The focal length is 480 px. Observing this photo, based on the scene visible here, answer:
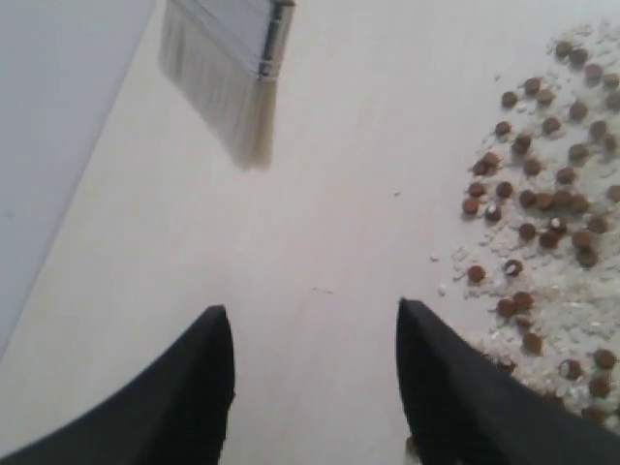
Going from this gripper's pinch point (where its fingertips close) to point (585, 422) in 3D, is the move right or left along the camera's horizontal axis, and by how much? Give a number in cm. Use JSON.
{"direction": "right", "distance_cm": 3.6}

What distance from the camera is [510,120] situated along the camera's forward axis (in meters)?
0.249

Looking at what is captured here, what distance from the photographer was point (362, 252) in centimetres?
26.6

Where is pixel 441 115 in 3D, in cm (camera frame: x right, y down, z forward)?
(7.5, -5.4, 27.1)

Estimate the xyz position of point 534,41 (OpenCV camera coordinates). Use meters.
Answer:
(0.121, -0.091, 0.257)

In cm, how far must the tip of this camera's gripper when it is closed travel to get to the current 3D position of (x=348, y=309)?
14.2

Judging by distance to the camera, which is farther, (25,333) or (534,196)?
(25,333)

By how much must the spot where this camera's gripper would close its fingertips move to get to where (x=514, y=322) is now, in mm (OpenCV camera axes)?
(90, 17, 94)

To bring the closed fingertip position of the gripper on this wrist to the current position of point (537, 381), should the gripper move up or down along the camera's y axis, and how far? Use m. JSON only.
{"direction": "down", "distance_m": 0.039}

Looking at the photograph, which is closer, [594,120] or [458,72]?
[594,120]

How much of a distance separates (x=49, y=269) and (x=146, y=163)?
13.0cm

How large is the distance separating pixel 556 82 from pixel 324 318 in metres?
0.171

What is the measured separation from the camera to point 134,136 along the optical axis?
0.430m

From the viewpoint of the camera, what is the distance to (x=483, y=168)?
24.5 centimetres

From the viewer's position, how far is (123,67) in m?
0.479

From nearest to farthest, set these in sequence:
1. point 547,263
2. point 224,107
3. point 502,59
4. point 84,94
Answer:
point 547,263
point 502,59
point 224,107
point 84,94

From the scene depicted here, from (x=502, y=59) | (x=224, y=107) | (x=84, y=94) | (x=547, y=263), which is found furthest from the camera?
(x=84, y=94)

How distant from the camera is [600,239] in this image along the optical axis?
20.7 centimetres

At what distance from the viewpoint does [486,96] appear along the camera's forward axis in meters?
0.261

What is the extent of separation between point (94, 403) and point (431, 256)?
10.05 inches

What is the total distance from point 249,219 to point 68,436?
0.255 metres

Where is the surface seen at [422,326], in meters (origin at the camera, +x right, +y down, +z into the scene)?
(0.024, 0.024, 0.100)

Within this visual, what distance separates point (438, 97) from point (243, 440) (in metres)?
0.222

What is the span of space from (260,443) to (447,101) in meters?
0.215

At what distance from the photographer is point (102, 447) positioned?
63mm

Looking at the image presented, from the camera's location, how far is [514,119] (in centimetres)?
24.7

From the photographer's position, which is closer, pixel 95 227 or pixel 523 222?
pixel 523 222
